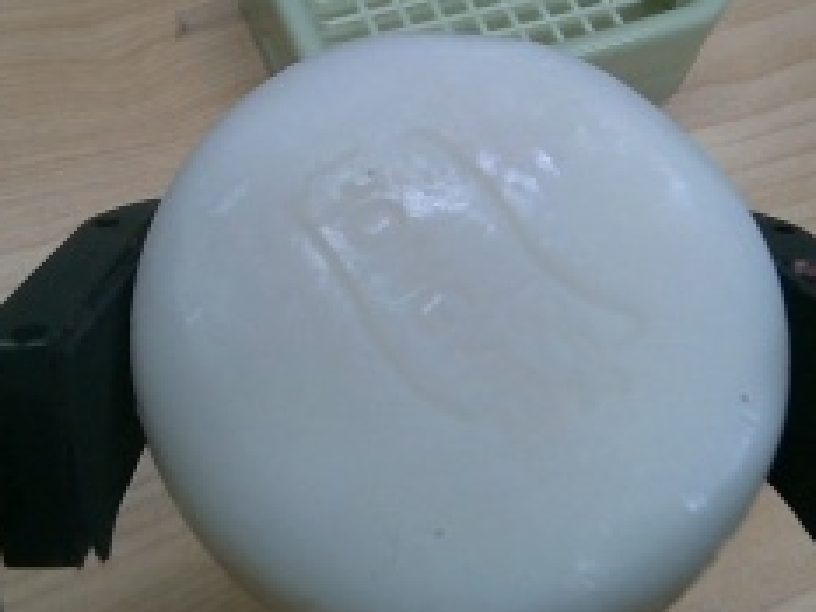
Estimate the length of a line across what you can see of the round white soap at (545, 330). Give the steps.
True size ≈ 6.1 cm
Edges: (134, 330), (782, 330)
Apparent size = 782 - 134 = 648 px
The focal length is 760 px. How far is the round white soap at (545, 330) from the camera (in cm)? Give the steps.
Depth = focal length × true size / apparent size = 760 × 6.1 / 648 = 7.2 cm
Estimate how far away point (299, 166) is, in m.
0.074
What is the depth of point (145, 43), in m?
0.220
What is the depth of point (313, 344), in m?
0.068
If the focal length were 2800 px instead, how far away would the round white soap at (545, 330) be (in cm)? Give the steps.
Depth = focal length × true size / apparent size = 2800 × 6.1 / 648 = 26.4 cm
